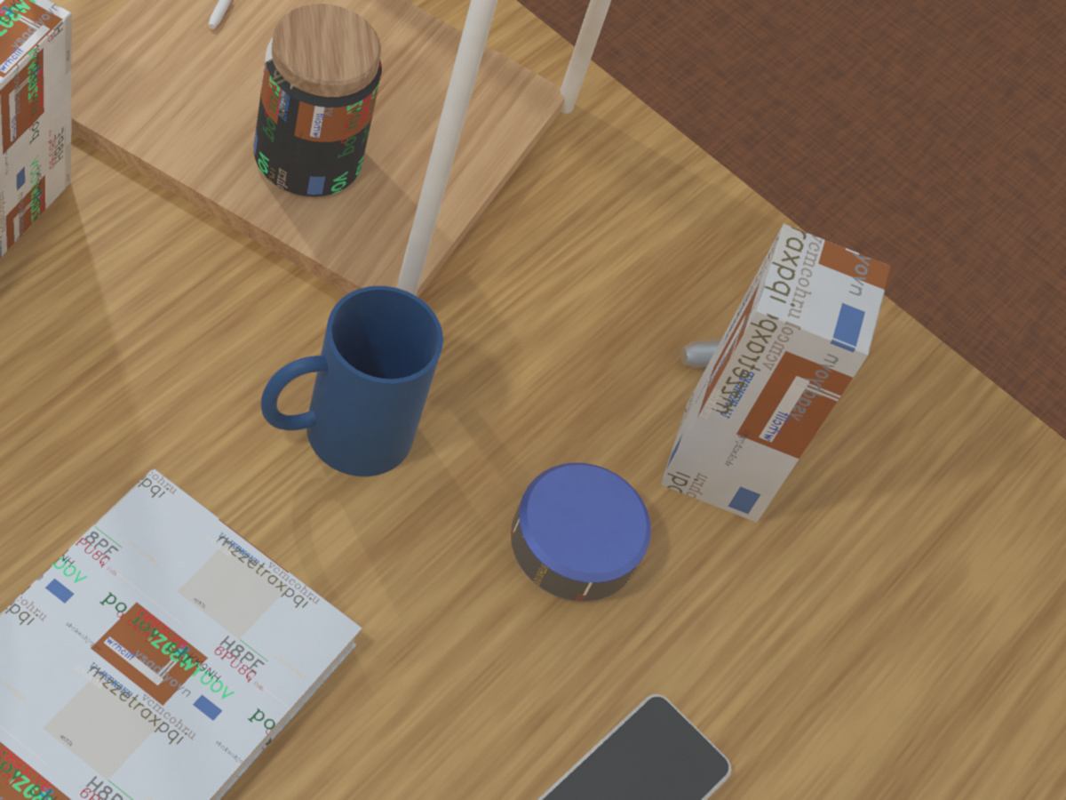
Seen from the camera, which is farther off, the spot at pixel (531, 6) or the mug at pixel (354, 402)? I think the spot at pixel (531, 6).
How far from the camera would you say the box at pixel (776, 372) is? Somewhere near 108.1 centimetres.
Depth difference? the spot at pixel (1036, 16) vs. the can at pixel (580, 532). Depth difference is 135.7 centimetres.
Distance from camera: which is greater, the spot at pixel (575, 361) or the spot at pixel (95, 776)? The spot at pixel (575, 361), it's more distant.
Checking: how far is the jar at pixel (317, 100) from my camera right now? That's 117.1 centimetres.
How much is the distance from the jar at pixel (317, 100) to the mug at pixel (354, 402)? It's about 20.9 centimetres.
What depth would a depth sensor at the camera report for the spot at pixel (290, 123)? It's roughly 119.1 centimetres from the lens.
